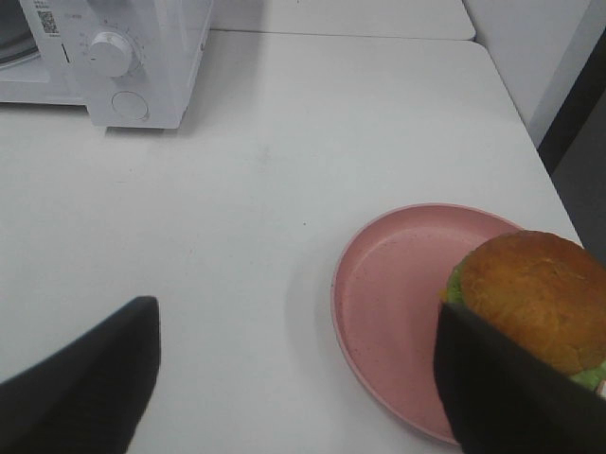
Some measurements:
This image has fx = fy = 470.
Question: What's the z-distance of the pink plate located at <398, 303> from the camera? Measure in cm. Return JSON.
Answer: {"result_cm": 39.5}

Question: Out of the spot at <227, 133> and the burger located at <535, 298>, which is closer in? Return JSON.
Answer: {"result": "burger located at <535, 298>"}

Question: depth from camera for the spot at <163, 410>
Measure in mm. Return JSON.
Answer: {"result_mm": 339}

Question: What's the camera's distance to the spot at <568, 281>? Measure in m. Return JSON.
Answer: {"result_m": 0.297}

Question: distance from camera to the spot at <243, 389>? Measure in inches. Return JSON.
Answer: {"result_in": 13.8}

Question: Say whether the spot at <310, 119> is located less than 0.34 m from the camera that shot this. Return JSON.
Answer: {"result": false}

